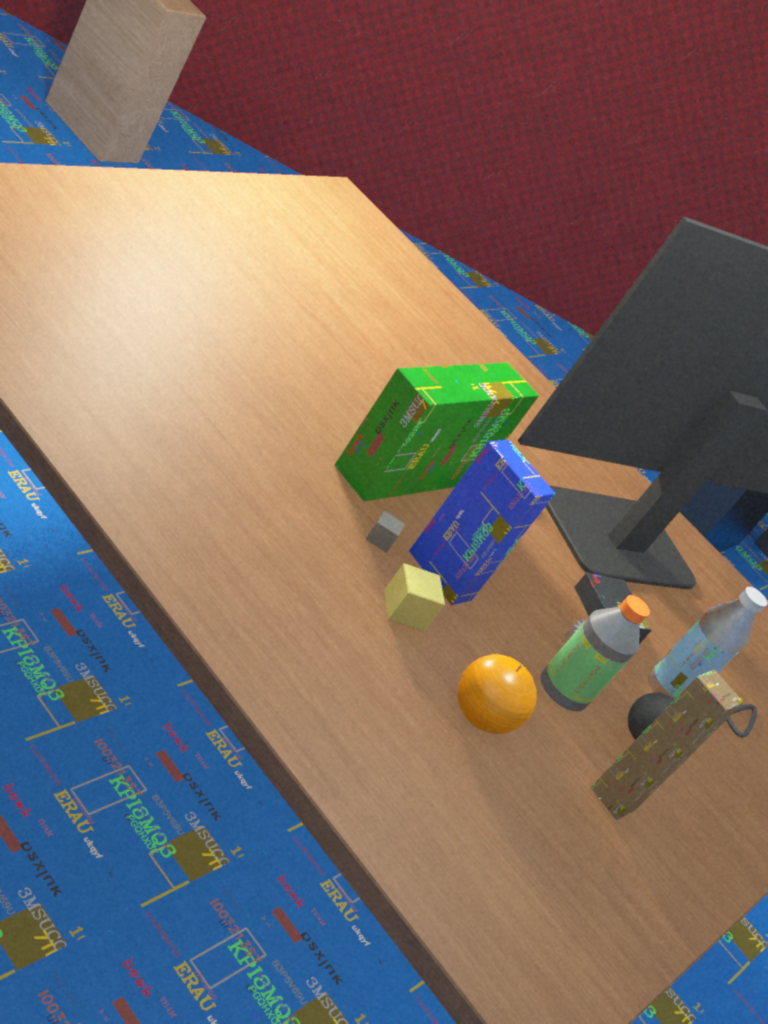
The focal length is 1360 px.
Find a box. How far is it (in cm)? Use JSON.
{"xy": [432, 427], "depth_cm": 160.9}
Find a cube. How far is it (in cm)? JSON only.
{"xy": [414, 597], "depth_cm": 148.4}
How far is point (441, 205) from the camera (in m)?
4.251
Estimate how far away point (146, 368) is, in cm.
162.1
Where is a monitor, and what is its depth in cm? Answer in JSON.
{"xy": [665, 402], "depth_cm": 170.4}
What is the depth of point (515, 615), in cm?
163.6
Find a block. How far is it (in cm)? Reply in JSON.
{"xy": [385, 532], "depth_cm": 158.1}
